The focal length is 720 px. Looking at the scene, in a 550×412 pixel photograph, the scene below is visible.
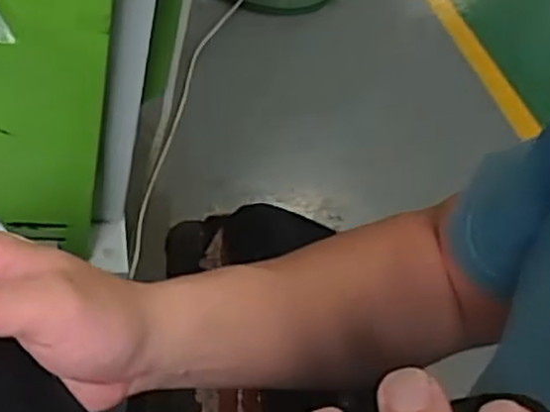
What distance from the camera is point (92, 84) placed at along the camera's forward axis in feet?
1.370

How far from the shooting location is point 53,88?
1.353ft

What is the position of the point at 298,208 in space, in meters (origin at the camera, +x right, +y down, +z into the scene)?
(0.039, 0.003, 1.710)

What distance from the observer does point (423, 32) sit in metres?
2.364

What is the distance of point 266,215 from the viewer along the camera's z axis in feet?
2.687

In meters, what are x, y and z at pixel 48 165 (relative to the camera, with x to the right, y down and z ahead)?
(-0.152, -0.026, 0.460)

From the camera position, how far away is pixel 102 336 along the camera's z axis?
0.294 metres

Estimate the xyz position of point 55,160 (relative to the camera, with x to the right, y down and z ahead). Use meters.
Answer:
(-0.147, -0.030, 0.458)

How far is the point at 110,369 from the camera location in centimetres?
31.1

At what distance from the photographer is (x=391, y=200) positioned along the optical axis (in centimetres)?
177.9

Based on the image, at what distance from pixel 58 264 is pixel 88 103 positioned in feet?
0.514

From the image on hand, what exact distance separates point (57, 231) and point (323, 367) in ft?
0.678

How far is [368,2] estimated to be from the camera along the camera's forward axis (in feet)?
8.053

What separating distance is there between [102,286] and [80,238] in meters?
0.209

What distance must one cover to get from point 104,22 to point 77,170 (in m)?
0.126

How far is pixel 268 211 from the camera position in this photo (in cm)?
82.0

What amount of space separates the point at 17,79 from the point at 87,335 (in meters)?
0.184
